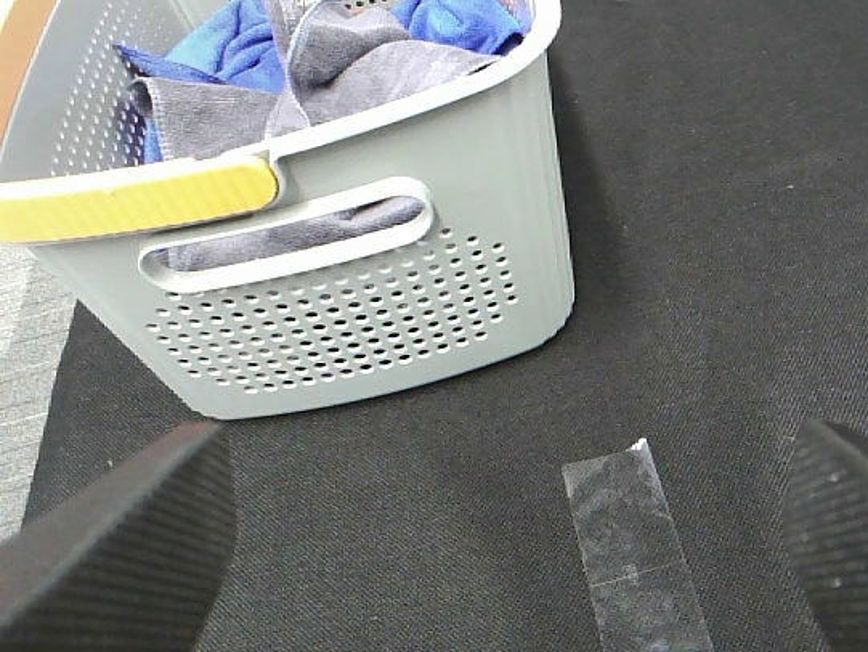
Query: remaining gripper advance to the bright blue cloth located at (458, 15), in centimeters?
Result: 43.0
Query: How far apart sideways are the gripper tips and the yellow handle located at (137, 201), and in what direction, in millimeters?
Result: left by 133
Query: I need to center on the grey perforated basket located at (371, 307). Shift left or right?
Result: left
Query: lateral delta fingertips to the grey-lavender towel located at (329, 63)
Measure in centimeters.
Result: left by 9.8
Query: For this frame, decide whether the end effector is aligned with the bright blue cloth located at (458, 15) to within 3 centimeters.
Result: no
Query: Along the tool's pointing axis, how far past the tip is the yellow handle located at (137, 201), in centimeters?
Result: 18.1
